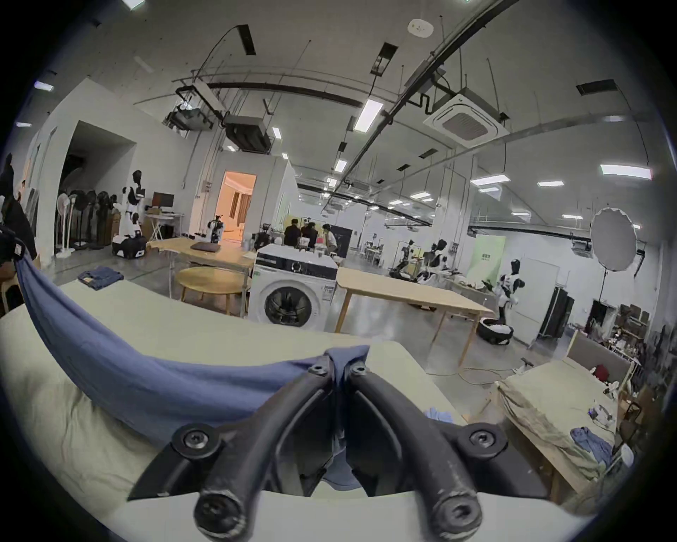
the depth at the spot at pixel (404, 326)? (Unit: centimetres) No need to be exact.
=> ~292 centimetres.
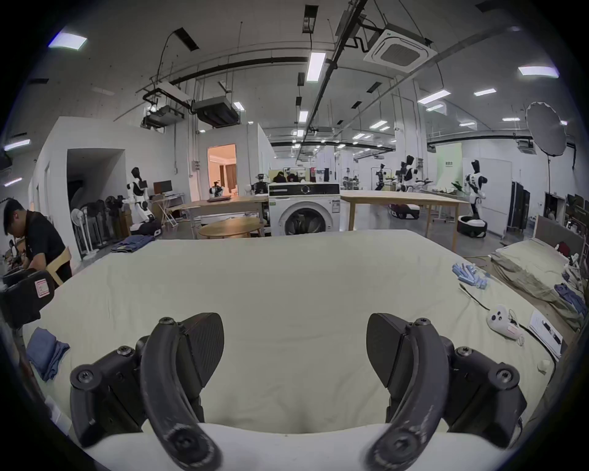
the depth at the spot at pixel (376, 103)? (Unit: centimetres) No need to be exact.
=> ~567 centimetres.
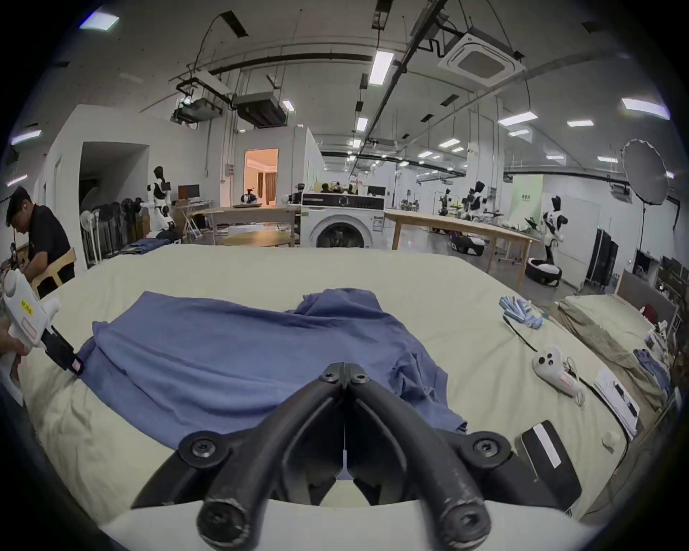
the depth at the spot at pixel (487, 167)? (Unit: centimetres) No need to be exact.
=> ~469 centimetres.
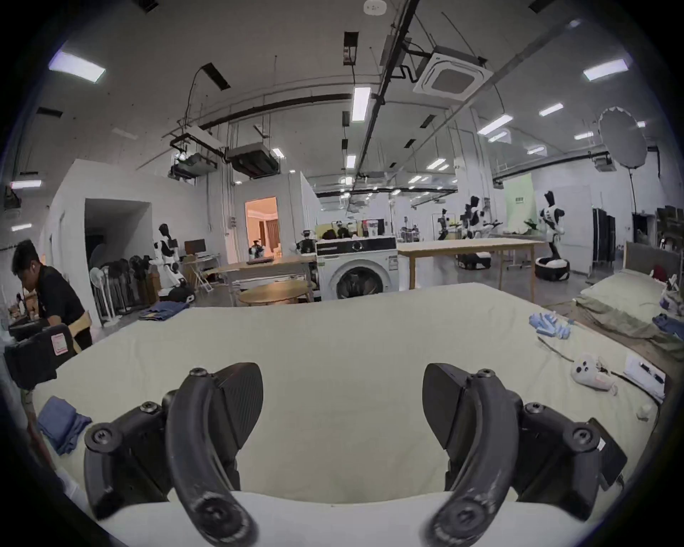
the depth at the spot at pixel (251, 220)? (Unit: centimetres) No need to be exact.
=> ~639 centimetres.
